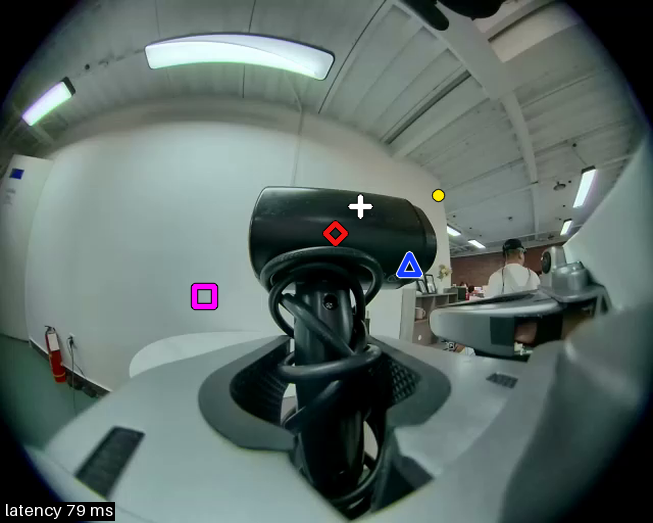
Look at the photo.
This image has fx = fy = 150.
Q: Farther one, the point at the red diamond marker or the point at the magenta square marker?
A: the point at the magenta square marker
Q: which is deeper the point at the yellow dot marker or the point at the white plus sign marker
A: the point at the yellow dot marker
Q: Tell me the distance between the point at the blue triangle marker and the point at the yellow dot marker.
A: 246.2 cm
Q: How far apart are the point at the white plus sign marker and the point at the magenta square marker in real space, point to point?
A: 97.7 cm
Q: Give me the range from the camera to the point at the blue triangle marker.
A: 10.6 cm
